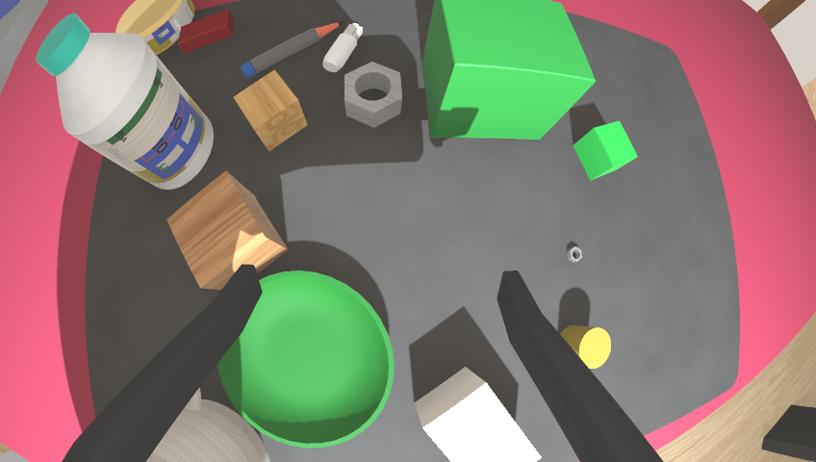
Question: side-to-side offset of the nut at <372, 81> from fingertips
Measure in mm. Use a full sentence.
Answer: The sideways correction needed to align the end effector with the nut at <372, 81> is 16 millimetres to the left.

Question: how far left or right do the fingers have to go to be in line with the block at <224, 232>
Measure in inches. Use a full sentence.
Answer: Measured sideways from the fingers, the position of the block at <224, 232> is 3.4 inches to the left.

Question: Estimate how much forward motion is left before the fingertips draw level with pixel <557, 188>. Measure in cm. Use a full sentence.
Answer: The gripper's remaining advance to be level with pixel <557, 188> is 12.9 centimetres.

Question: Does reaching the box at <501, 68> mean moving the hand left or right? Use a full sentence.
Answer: To line up with the box at <501, 68>, the gripper must shift right.

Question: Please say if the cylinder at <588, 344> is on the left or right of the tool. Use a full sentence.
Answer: Compared with the jaws, the cylinder at <588, 344> is off to the right.

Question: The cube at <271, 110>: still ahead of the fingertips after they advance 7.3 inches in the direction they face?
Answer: no

